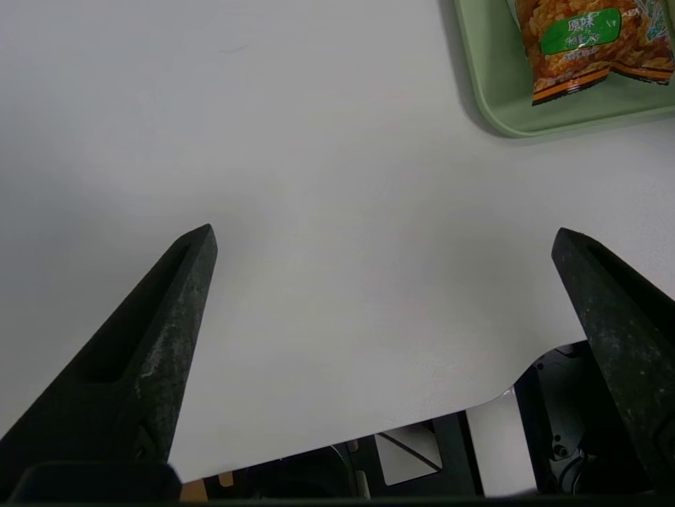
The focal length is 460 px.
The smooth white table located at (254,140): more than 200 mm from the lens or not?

yes

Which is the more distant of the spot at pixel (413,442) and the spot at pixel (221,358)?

the spot at pixel (413,442)

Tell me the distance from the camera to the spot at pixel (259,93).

296 mm

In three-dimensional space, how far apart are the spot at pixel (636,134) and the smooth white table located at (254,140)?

266 mm

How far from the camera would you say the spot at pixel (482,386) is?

297 mm

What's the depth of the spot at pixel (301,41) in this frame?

299 mm

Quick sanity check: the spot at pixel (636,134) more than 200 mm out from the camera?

yes

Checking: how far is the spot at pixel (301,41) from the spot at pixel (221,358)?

211 mm

